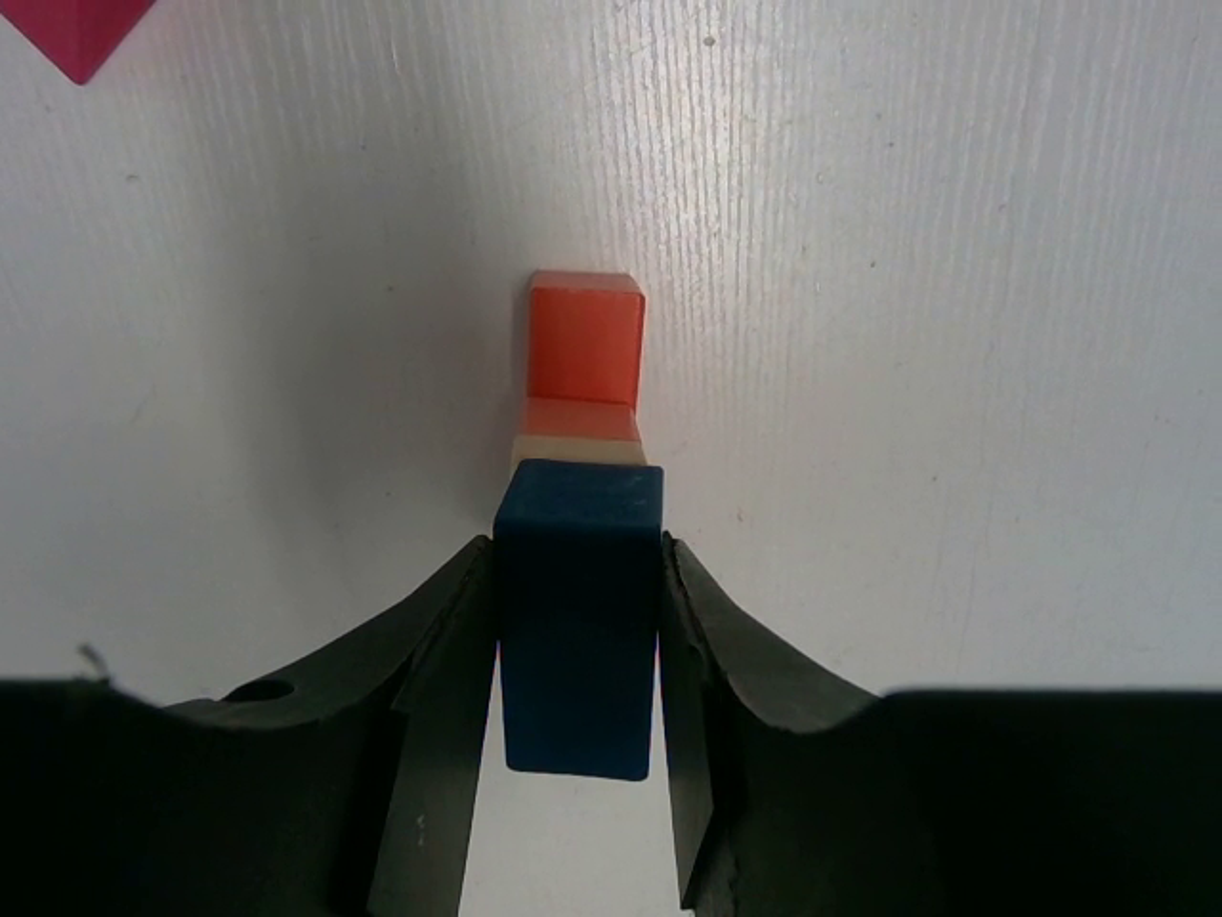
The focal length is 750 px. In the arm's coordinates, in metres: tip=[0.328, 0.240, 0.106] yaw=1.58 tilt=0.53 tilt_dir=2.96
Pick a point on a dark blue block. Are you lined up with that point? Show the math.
Dark blue block: pixel (579, 526)
Where the gripper would land: (579, 553)
Offset right in the image: about -0.001 m
Offset up in the image: about 0.012 m
Image right, in the arm's axes = (cos(yaw), sin(yaw)) = (cos(1.58), sin(1.58)) = (-0.009, 1.000)
Image up, in the arm's axes = (-sin(yaw), cos(yaw)) = (-1.000, -0.009)
Move = offset right * image right + offset up * image up = -0.001 * (-0.009, 1.000) + 0.012 * (-1.000, -0.009) = (-0.012, -0.001) m
New position = tip + move = (0.328, 0.240) + (-0.012, -0.001) = (0.316, 0.239) m
Distance to move = sqrt((-0.012)^2 + (-0.001)^2) = 0.012 m
Lined up (within 0.02 m)? 0.012 < 0.02, so yes
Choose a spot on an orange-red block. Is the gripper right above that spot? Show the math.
Orange-red block: pixel (587, 316)
Where the gripper would land: (579, 553)
Offset right in the image: about 0.005 m
Offset up in the image: about 0.036 m
Image right, in the arm's axes = (cos(yaw), sin(yaw)) = (cos(1.58), sin(1.58)) = (-0.009, 1.000)
Image up, in the arm's axes = (-sin(yaw), cos(yaw)) = (-1.000, -0.009)
Move = offset right * image right + offset up * image up = 0.005 * (-0.009, 1.000) + 0.036 * (-1.000, -0.009) = (-0.036, 0.005) m
New position = tip + move = (0.328, 0.240) + (-0.036, 0.005) = (0.292, 0.245) m
Distance to move = sqrt((-0.036)^2 + 0.005^2) = 0.036 m
Lined up (within 0.02 m)? 0.036 >= 0.02, so no
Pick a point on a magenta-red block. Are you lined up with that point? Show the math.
Magenta-red block: pixel (79, 33)
Where the gripper would land: (579, 553)
Offset right in the image: about -0.118 m
Offset up in the image: about 0.102 m
Image right, in the arm's axes = (cos(yaw), sin(yaw)) = (cos(1.58), sin(1.58)) = (-0.009, 1.000)
Image up, in the arm's axes = (-sin(yaw), cos(yaw)) = (-1.000, -0.009)
Move = offset right * image right + offset up * image up = -0.118 * (-0.009, 1.000) + 0.102 * (-1.000, -0.009) = (-0.101, -0.119) m
New position = tip + move = (0.328, 0.240) + (-0.101, -0.119) = (0.227, 0.121) m
Distance to move = sqrt((-0.101)^2 + (-0.119)^2) = 0.156 m
Lined up (within 0.02 m)? 0.156 >= 0.02, so no
